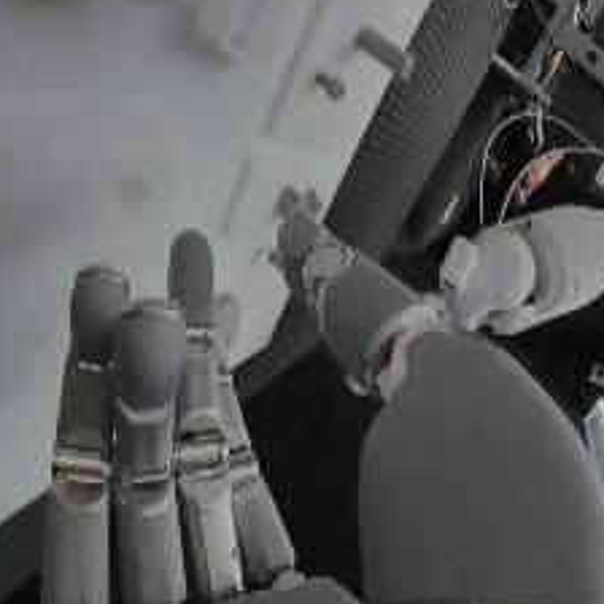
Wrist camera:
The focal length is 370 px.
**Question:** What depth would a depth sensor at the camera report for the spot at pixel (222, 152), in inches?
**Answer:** Around 8.5 in.

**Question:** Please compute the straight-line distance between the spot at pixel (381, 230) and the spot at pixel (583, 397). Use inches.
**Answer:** Around 126.2 in.

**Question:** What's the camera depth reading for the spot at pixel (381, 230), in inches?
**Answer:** Maybe 26.7 in.

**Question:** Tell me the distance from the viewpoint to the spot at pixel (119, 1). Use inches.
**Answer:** Depth: 4.6 in.

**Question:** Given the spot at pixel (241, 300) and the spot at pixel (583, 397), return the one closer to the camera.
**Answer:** The spot at pixel (241, 300) is closer to the camera.

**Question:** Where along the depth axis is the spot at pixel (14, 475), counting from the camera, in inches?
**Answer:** The spot at pixel (14, 475) sits about 7.1 in away.

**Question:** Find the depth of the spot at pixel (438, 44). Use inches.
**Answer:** 15.1 in.

